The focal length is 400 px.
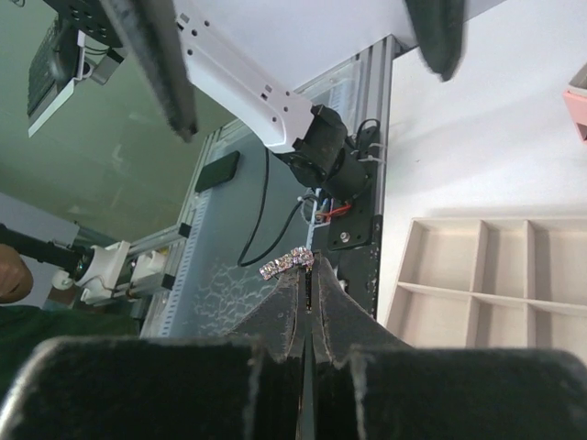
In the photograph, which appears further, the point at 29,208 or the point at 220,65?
the point at 29,208

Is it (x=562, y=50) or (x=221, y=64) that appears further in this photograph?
(x=562, y=50)

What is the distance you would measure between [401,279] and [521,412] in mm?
418

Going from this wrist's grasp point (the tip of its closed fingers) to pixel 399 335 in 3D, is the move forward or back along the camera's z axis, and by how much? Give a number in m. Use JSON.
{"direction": "forward", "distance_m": 0.271}

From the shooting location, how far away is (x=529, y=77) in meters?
0.46

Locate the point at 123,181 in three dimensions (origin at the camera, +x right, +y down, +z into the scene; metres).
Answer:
(-0.706, -0.162, 1.678)

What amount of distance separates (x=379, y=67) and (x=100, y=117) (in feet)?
3.56

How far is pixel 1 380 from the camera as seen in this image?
0.74m

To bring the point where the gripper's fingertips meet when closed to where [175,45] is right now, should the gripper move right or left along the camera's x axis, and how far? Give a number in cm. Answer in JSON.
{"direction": "left", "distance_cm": 3.4}

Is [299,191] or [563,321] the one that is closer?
[563,321]

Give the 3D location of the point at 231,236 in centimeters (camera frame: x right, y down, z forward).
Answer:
(-11.7, 3.2, 76.4)

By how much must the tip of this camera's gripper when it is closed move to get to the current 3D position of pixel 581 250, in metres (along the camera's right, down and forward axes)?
(0.250, 0.010, 0.186)

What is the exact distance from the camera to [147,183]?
5.519 feet

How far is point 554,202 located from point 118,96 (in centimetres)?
130.9

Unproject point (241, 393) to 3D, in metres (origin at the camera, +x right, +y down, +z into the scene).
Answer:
(-0.004, 0.014, 0.031)

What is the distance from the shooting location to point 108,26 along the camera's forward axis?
0.34 m

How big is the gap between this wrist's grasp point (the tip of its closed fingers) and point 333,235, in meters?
0.42

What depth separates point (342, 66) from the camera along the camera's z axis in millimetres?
764

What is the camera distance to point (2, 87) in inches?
50.46

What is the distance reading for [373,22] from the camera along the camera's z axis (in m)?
0.69

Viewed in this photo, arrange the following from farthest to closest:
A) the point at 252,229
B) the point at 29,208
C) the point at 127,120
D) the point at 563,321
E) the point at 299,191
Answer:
the point at 29,208 → the point at 127,120 → the point at 252,229 → the point at 299,191 → the point at 563,321

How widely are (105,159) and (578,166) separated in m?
1.58

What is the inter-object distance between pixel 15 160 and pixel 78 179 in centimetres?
22.7

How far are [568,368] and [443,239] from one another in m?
0.43

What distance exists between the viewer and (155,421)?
30 millimetres

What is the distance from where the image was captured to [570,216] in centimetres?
33.6

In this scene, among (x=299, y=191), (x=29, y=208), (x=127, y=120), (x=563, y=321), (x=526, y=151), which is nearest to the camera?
(x=563, y=321)
